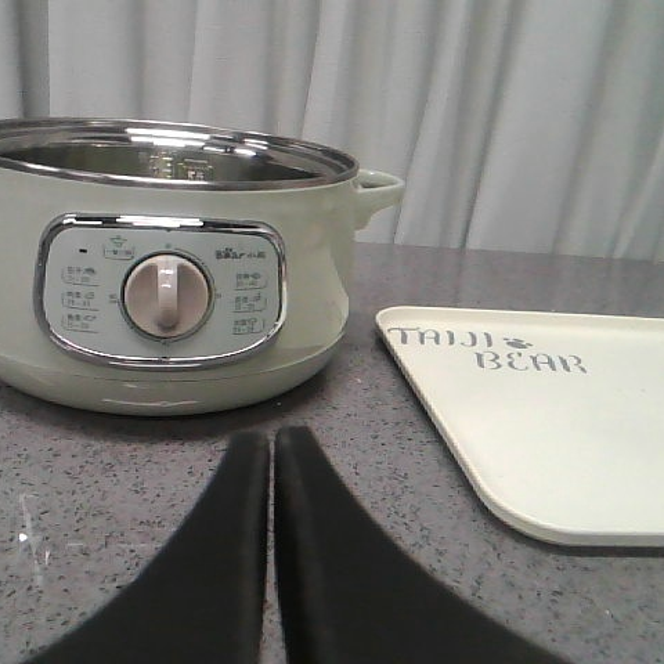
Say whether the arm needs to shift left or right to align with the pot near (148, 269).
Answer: Left
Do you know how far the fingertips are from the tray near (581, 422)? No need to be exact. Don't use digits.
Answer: Thirty-four centimetres
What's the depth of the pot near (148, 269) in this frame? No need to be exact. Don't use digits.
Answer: Thirty-one centimetres
